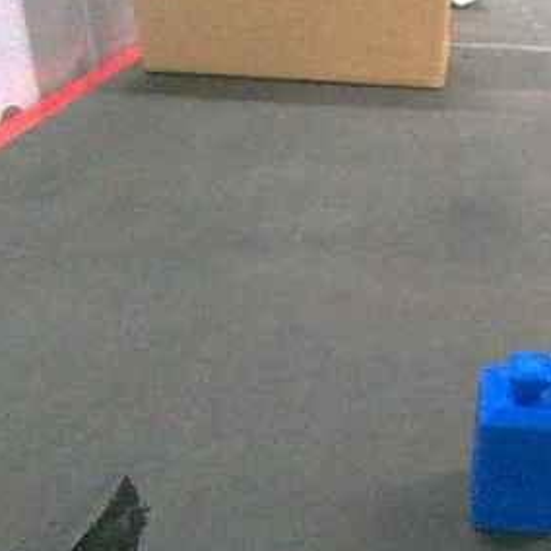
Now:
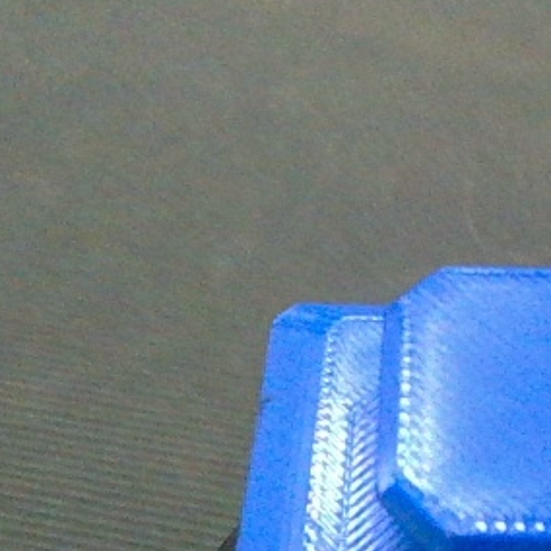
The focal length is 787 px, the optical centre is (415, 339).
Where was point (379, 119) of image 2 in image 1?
[355, 327]
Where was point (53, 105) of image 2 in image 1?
[194, 332]
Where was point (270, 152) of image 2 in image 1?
[308, 345]
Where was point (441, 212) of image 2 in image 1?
[393, 363]
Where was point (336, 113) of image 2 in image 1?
[334, 326]
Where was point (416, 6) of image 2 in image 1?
[360, 272]
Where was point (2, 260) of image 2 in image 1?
[203, 396]
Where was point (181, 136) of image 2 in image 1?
[263, 341]
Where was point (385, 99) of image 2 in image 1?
[356, 318]
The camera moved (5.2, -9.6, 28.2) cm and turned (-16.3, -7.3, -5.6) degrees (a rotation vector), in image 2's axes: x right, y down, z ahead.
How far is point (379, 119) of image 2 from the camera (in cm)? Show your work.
Same point in image 1: (355, 327)
Lens distortion: small
Corrected for the turn = (355, 327) rotated by (16.3, 7.3, 5.6) degrees = (468, 95)
Shift in x = 468 − 379 = 89 px
Pixels from centre = 468 − 415 = 53 px
Depth = (focal length × move right − pixels from centre × move ahead) / shift = (787 × 5.2 − 53 × 28.2) / 89 = (4092.4 − 1494.6) / 89 = 2597.8 / 89 = 29.2 cm
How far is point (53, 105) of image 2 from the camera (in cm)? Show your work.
Same point in image 1: (194, 332)
Lens distortion: small
Corrected for the turn = (194, 332) rotated by (16.3, 7.3, 5.6) degrees = (305, 87)
Shift in x = 305 − 53 = 252 px
Pixels from centre = 305 − 415 = -110 px
Depth = (focal length × move right − pixels from centre × move ahead) / shift = (787 × 5.2 − (-110) × 28.2) / 252 = (4092.4 − (-3102)) / 252 = 7194.4 / 252 = 28.5 cm
